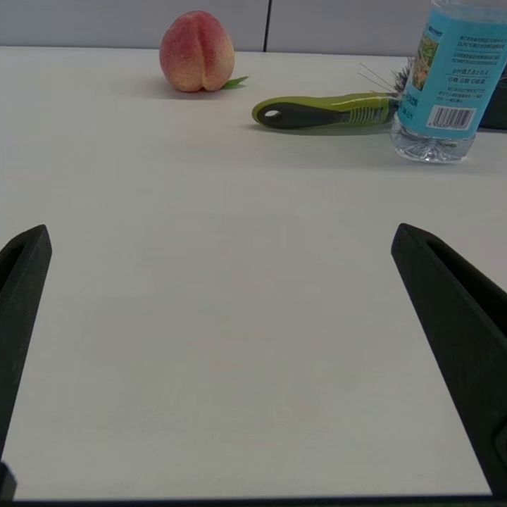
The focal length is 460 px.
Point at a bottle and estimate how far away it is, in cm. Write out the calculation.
Pixel: (472, 27)
Opposite edges: (414, 60), (495, 86)
Apparent size = sqrt((495 - 414)^2 + (86 - 60)^2) = 85 px
True size ≈ 6.0 cm
Distance = focal length * true size / apparent size = 460 * 6.0 / 85 = 32.5 cm
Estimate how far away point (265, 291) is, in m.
0.254
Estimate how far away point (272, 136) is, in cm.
40.2
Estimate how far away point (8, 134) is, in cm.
39.3
